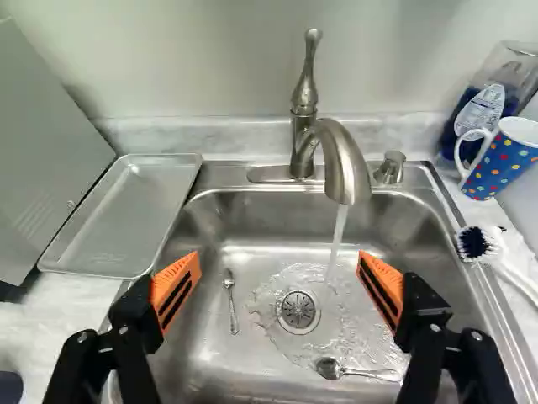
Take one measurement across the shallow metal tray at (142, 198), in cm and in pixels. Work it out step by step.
Real size ≈ 32.4 cm
Opposite edges: (86, 274), (176, 154)
Apparent size = √((176 - 86)² + (274 - 154)²) = 150 px
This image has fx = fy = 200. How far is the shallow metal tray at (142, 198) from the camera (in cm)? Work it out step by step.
Depth = focal length × real size / apparent size = 200 × 32.4 / 150 = 43.2 cm
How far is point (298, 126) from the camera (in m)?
0.36
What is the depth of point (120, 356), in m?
0.09
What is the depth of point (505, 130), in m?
0.32
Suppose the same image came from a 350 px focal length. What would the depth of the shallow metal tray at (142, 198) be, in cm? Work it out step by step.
Depth = focal length × real size / apparent size = 350 × 32.4 / 150 = 75.6 cm
